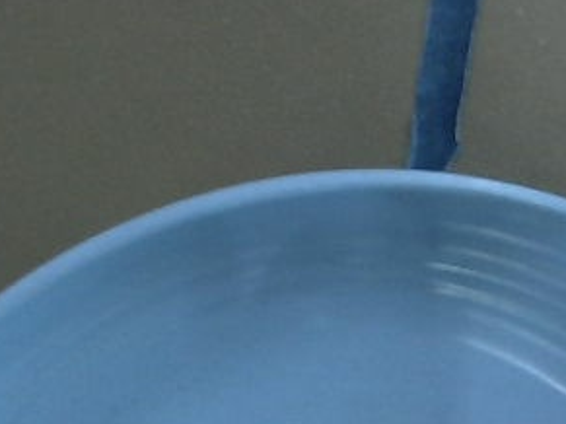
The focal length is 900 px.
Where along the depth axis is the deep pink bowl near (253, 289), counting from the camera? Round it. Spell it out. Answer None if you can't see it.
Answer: None
